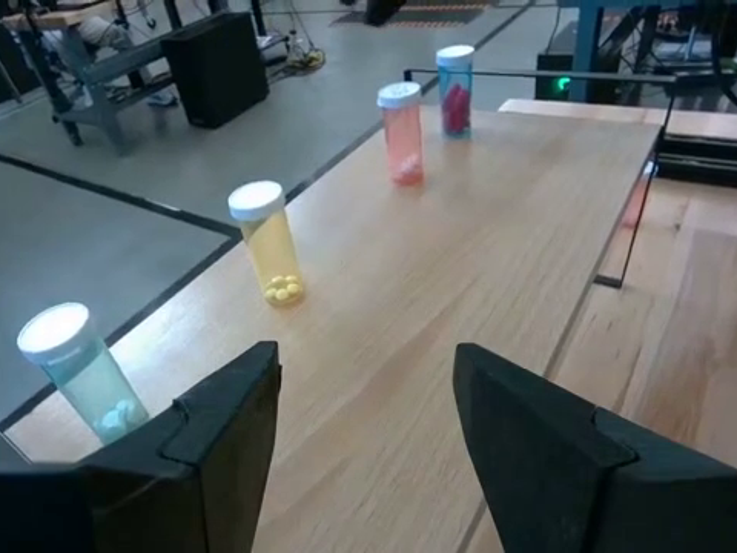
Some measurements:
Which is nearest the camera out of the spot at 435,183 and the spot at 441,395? The spot at 441,395
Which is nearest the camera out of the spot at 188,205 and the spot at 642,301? The spot at 642,301
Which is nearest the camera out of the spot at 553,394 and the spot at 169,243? The spot at 553,394
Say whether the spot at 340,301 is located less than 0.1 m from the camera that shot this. No
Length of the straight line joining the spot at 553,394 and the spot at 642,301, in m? 0.403 m
